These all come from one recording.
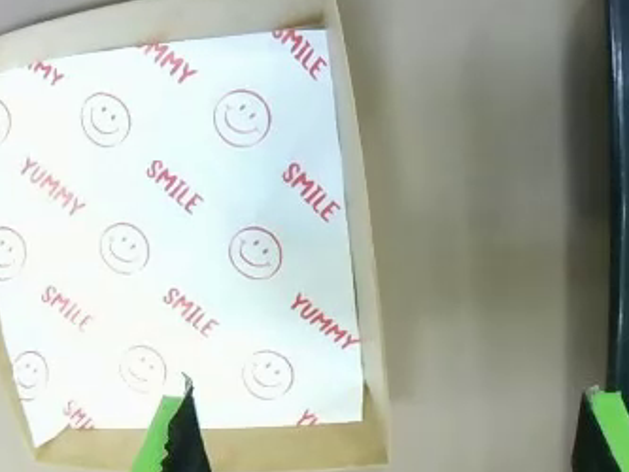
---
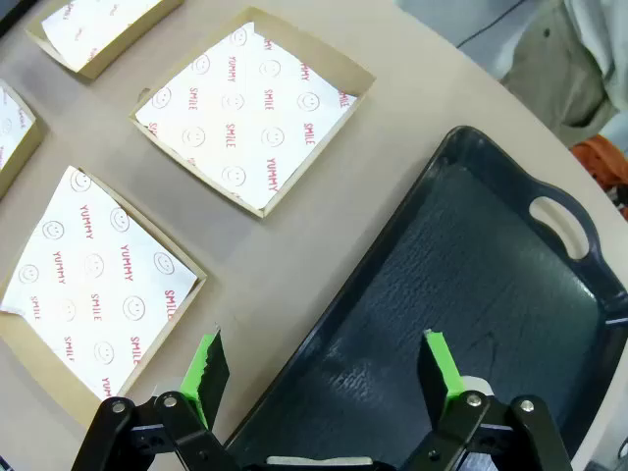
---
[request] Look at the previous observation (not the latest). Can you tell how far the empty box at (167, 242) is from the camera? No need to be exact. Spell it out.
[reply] nine inches
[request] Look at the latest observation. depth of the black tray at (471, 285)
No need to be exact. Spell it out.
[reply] ten inches
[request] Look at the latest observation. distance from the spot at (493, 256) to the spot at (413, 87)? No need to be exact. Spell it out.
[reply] six inches
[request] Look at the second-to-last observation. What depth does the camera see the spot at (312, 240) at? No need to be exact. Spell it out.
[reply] eight inches
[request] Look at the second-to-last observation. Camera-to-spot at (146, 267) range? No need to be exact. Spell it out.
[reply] nine inches
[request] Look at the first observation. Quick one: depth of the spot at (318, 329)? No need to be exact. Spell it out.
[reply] nine inches
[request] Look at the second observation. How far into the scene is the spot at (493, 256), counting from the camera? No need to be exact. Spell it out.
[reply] eleven inches
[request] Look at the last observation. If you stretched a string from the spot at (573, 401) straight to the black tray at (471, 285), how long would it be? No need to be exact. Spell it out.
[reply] seven inches
